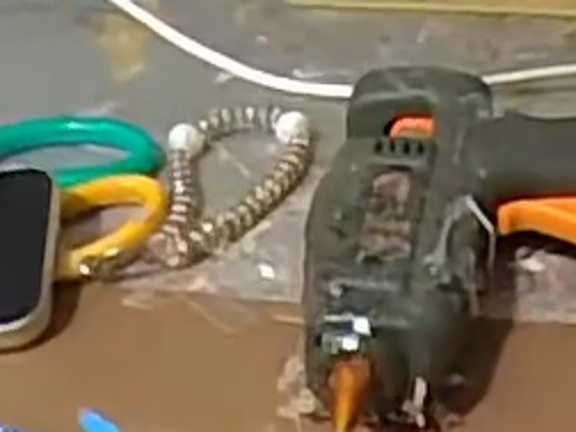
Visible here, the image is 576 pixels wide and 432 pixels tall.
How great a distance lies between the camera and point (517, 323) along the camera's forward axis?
42.1 centimetres

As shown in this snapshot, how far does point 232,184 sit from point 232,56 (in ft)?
0.306

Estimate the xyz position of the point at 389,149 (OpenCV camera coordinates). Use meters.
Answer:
(0.033, -0.022, 0.433)

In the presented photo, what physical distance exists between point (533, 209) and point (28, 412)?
173 mm

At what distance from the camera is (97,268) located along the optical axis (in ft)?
1.474

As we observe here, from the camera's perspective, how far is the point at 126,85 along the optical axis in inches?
22.93

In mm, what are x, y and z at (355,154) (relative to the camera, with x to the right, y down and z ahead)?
(22, -20, 436)

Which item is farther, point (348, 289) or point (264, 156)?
point (264, 156)

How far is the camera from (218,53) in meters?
0.581

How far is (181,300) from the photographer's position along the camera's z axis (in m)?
0.448

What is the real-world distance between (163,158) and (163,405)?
0.134 meters

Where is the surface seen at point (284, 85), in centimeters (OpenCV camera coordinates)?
(-0.1, -5.5, 55.7)

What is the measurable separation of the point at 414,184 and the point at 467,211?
19 mm

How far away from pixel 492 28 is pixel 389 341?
261 millimetres

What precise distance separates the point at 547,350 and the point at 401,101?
110 mm

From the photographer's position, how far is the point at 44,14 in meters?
0.624

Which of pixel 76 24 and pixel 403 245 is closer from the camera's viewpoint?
pixel 403 245

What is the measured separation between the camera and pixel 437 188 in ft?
1.355

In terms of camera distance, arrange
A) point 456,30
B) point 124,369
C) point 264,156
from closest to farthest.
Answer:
1. point 124,369
2. point 264,156
3. point 456,30

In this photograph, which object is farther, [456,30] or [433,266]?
[456,30]

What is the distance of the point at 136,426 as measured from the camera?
39.9cm

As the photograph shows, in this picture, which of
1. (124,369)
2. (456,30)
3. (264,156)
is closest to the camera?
(124,369)

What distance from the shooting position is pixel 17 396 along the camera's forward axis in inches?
16.02
